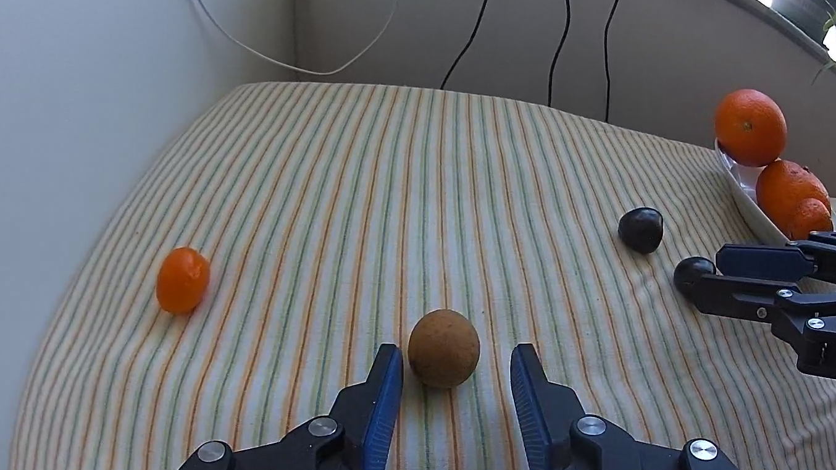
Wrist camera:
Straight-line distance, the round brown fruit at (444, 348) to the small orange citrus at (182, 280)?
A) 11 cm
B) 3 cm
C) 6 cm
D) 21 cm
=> A)
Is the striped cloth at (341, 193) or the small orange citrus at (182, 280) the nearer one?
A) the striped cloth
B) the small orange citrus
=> B)
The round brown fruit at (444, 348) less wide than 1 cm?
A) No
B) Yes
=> A)
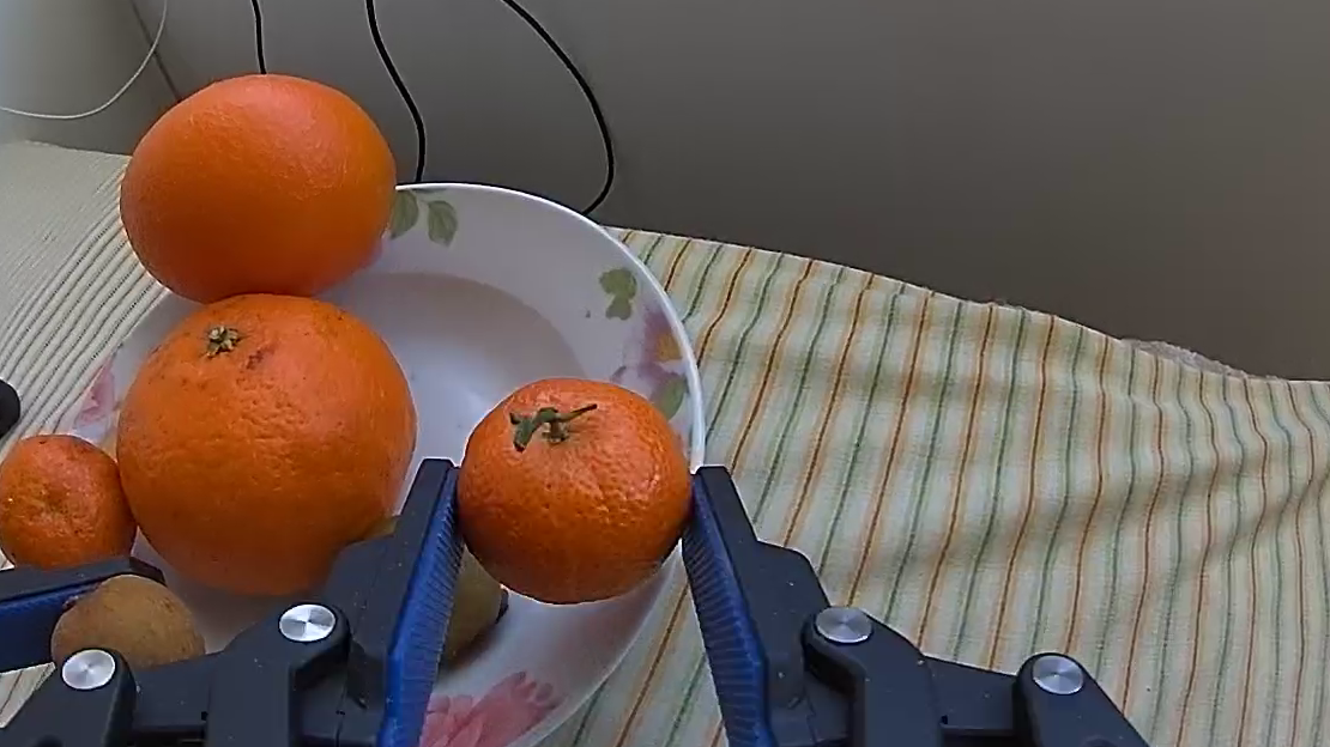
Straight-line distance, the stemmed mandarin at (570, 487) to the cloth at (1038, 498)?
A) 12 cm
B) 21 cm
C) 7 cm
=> A)
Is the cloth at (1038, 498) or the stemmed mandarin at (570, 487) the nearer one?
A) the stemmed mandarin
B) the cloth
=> A)
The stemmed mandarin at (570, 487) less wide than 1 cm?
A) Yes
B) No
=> B)
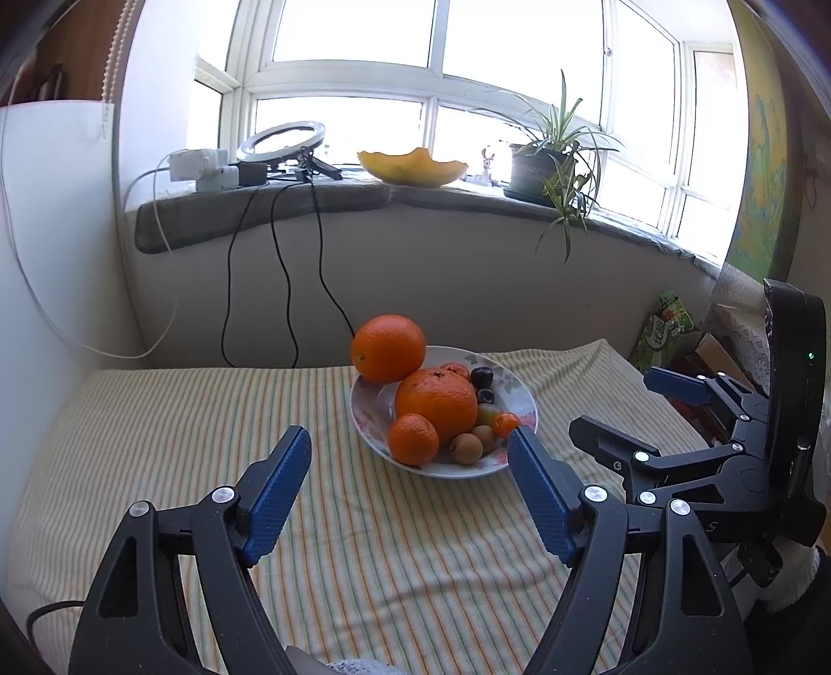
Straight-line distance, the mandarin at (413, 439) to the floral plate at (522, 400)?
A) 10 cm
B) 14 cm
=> B)
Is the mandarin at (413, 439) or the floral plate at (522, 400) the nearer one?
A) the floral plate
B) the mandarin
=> B)
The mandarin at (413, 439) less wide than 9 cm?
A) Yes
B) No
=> A)
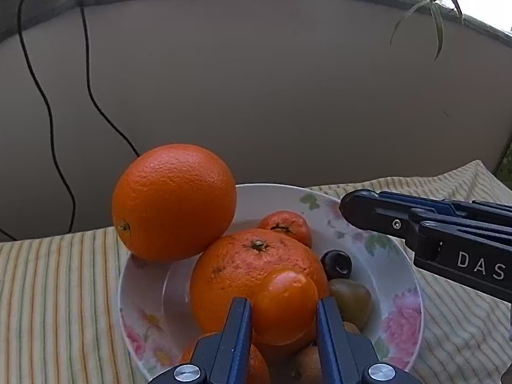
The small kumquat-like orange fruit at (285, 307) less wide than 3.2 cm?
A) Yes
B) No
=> A)
